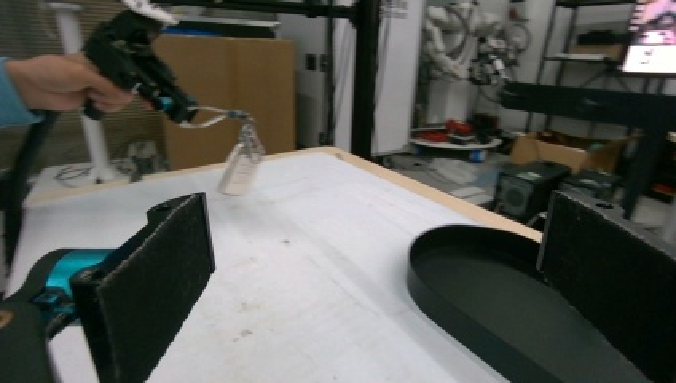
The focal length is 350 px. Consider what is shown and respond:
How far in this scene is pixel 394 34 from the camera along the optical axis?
2.452 meters

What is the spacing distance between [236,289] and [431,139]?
2951 millimetres

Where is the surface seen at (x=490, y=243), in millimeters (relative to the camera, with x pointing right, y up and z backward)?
(175, -60, -396)

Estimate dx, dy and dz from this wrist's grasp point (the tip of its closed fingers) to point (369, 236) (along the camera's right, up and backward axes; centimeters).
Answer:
(3.0, -5.1, -32.2)

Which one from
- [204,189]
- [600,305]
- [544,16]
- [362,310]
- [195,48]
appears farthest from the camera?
[544,16]

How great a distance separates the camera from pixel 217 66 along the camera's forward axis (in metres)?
1.832

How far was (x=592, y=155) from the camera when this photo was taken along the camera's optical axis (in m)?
2.233

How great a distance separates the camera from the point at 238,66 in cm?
188.8

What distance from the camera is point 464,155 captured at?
306.6 cm

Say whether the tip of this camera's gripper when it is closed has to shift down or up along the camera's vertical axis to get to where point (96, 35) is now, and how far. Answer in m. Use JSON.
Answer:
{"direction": "up", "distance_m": 0.182}

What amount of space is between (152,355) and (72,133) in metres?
2.665

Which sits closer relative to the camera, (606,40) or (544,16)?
(606,40)

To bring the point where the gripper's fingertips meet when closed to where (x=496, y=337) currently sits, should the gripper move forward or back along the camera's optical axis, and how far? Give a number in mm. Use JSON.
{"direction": "forward", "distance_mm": 136}

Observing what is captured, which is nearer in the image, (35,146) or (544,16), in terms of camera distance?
(35,146)

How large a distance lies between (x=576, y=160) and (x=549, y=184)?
3.076 ft

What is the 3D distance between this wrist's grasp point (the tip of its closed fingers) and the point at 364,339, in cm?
20.4

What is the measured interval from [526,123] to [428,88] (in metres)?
0.963

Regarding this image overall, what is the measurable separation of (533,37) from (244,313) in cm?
371.0

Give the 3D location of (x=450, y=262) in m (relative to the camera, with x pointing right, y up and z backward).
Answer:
(0.124, -0.079, -0.382)

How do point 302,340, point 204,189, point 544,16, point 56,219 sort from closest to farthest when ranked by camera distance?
point 302,340
point 56,219
point 204,189
point 544,16

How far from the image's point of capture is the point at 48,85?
381mm

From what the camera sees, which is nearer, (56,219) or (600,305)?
(600,305)

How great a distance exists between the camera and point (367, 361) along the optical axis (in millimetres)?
261

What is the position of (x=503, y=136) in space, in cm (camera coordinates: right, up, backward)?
(154.9, 51.0, -323.8)

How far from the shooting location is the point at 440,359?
0.264m

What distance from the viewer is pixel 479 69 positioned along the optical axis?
117.73 inches

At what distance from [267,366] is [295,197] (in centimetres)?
30.9
